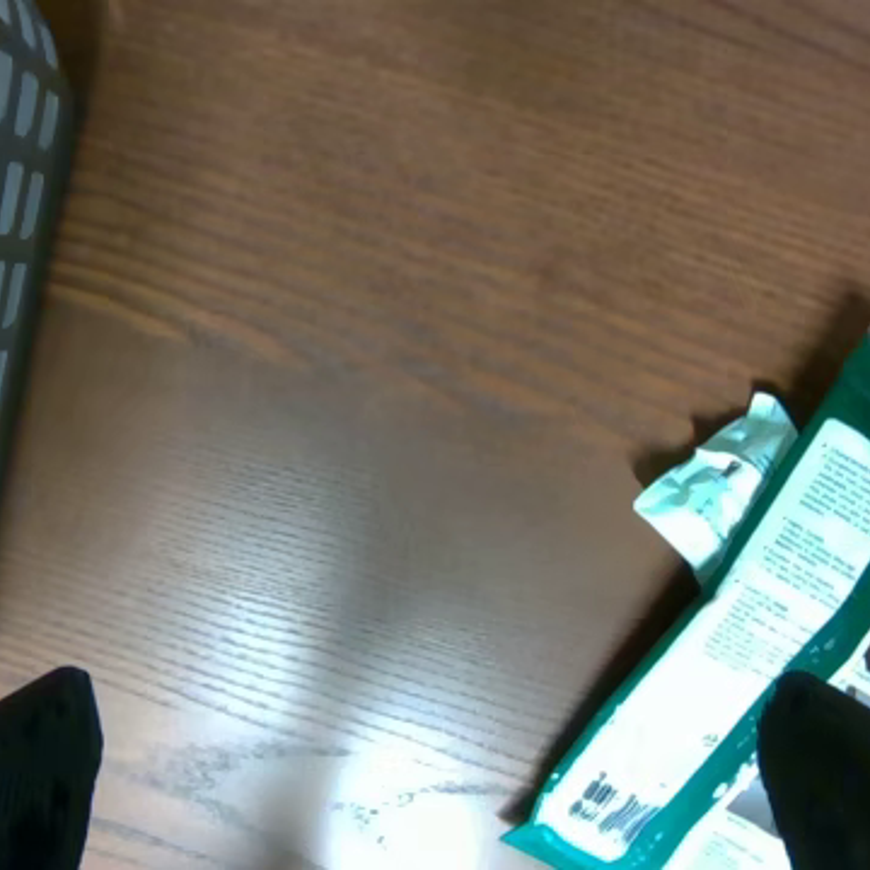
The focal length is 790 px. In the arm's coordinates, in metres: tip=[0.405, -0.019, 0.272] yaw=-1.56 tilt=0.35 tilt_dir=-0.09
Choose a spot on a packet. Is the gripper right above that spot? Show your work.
Packet: at (694, 503)
Where the gripper would land: (397, 440)
Error right in the picture ≈ 0.135 m
Error up in the picture ≈ -0.024 m
Picture right, in the arm's axes = (cos(yaw), sin(yaw)) = (cos(-1.56), sin(-1.56)) = (0.011, -1.000)
Picture up, in the arm's axes = (-sin(yaw), cos(yaw)) = (1.000, 0.011)
Move = error right × picture right + error up × picture up = 0.135 × (0.011, -1.000) + (-0.024) × (1.000, 0.011) = (-0.023, -0.135) m
Target = tip + move = (0.405, -0.019) + (-0.023, -0.135) = (0.382, -0.154) m
Distance to move = √((-0.023)² + (-0.135)²) = 0.137 m
Lined up (within 0.02 m)? 0.137 ≥ 0.02, so no
